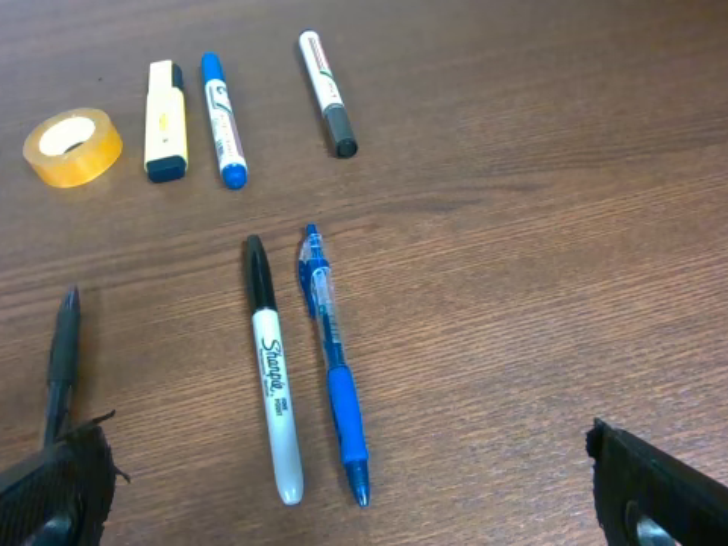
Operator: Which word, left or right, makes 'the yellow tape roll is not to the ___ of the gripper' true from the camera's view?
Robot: right
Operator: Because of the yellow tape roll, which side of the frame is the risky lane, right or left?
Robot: left
